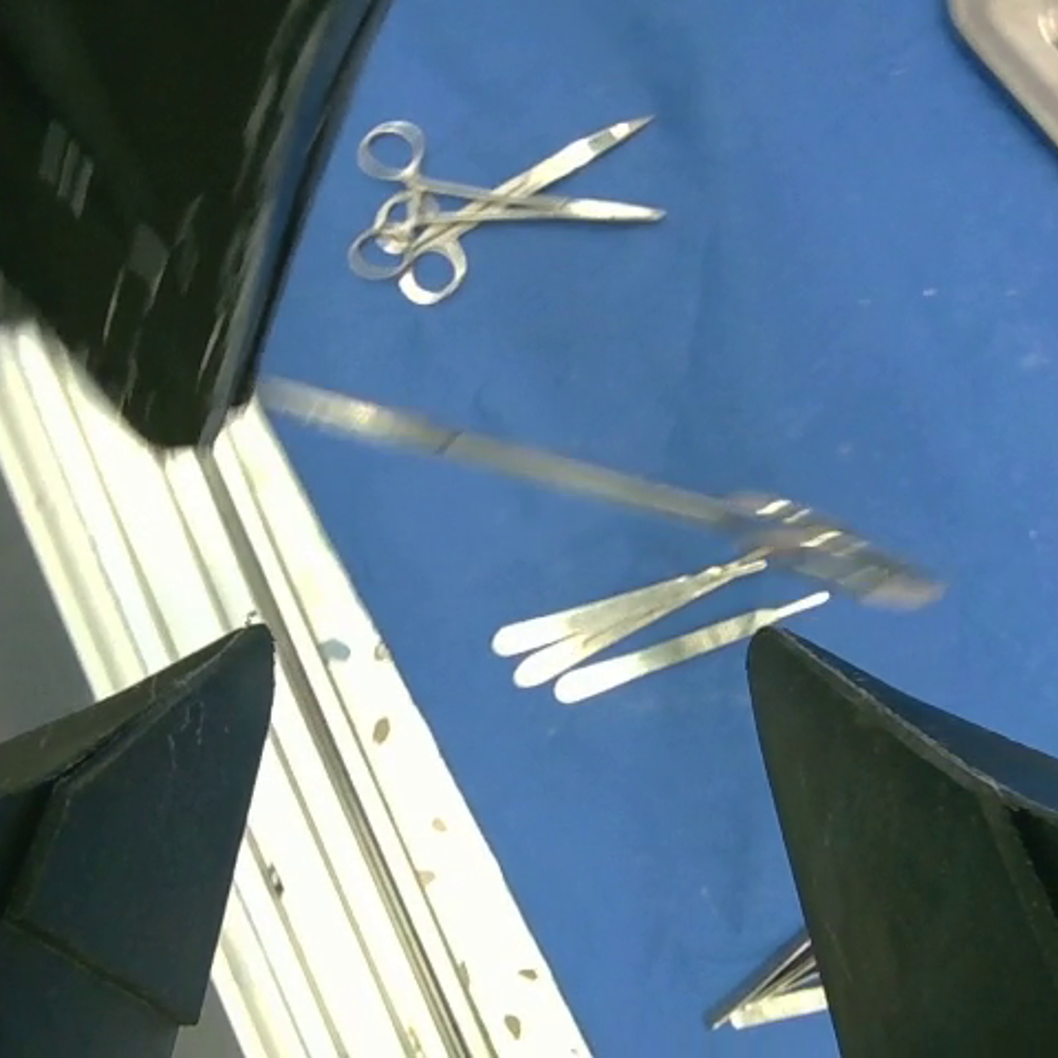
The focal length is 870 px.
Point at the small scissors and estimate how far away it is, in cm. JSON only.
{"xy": [424, 232], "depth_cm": 40.1}
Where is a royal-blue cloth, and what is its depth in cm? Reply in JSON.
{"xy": [884, 318], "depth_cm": 38.7}
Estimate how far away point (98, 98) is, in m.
0.091
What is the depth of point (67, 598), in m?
0.411
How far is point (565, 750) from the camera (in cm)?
39.3
